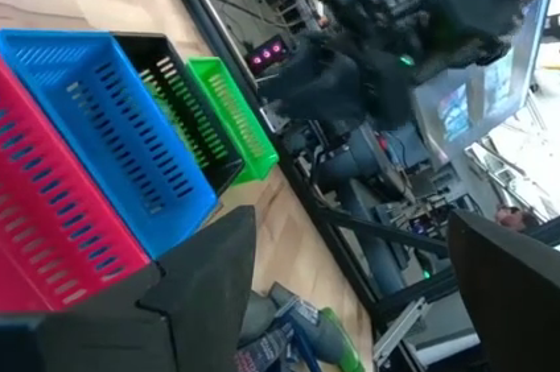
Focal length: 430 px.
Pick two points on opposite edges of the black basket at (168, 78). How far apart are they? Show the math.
Actual span: about 14.8 cm
Edges: (138, 33), (233, 178)
Span in pixels = sqrt((233 - 138)^2 + (178 - 33)^2) = 173 px
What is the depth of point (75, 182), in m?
0.202
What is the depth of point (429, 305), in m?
0.744
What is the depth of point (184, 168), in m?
0.332
